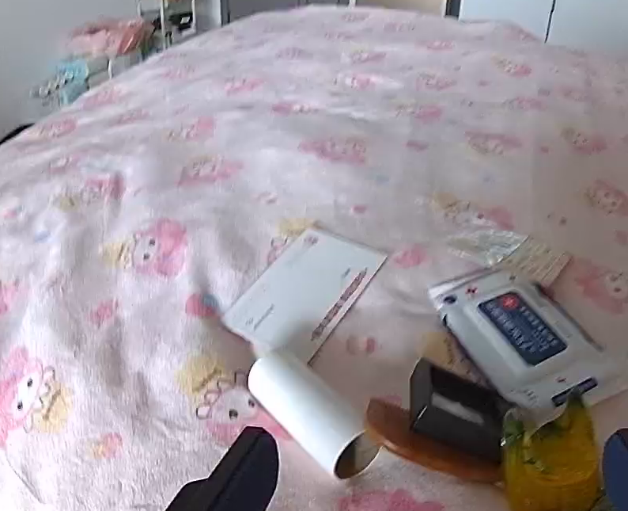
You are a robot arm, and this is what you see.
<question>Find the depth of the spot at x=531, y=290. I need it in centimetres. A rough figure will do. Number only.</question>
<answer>40</answer>
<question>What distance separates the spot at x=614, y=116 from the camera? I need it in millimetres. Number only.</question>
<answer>798</answer>
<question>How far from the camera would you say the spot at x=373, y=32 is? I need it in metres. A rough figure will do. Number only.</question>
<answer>1.15</answer>
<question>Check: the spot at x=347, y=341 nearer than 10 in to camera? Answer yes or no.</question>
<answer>No</answer>
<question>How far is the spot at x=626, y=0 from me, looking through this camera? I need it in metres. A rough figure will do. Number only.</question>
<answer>1.49</answer>
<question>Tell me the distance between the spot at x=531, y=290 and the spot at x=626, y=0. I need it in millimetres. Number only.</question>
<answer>1855</answer>
